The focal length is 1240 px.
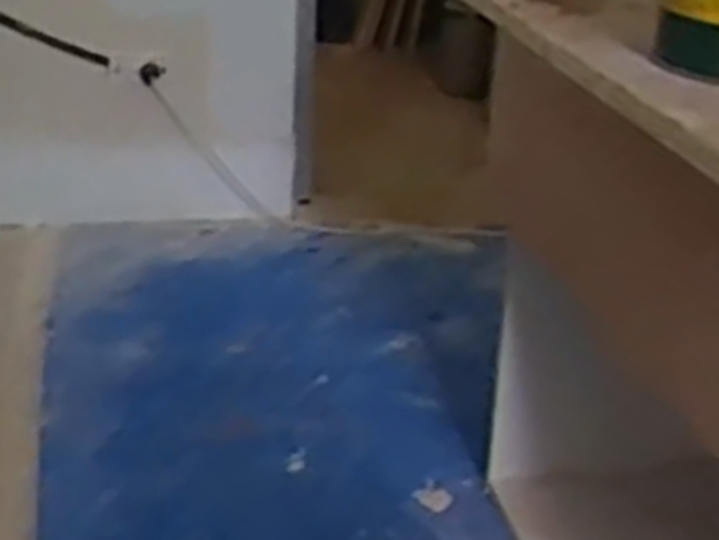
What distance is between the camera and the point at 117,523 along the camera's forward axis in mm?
1465

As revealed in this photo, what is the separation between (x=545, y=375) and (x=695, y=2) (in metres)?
0.691

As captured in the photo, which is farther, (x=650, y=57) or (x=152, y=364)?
(x=152, y=364)

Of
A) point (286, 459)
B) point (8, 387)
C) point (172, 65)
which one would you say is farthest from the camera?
point (172, 65)

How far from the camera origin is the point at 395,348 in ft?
6.523

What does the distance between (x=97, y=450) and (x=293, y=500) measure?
0.257 meters

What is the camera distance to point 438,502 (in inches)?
61.09

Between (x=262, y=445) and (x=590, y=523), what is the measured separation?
0.448 metres

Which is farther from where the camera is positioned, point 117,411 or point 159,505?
point 117,411

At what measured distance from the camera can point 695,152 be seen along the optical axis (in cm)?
75.4

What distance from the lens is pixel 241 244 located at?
2.379 meters

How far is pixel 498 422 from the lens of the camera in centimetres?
155.1

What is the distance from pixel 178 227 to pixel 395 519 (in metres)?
1.116

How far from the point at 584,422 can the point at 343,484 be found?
0.330m

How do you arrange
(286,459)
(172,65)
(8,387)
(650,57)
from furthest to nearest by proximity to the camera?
1. (172,65)
2. (8,387)
3. (286,459)
4. (650,57)

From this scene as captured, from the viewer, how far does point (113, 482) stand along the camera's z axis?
5.045 feet

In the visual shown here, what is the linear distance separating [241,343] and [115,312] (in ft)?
0.739

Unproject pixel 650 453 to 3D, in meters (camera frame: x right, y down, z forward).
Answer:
(0.332, 0.209, 1.423)

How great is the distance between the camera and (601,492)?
1484 millimetres

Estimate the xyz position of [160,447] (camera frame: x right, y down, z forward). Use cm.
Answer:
(-26.0, 23.1, 164.6)

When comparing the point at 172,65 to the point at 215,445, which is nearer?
the point at 215,445

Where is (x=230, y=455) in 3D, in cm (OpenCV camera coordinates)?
(-16.9, 24.2, 164.5)

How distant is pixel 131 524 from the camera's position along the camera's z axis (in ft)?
4.819
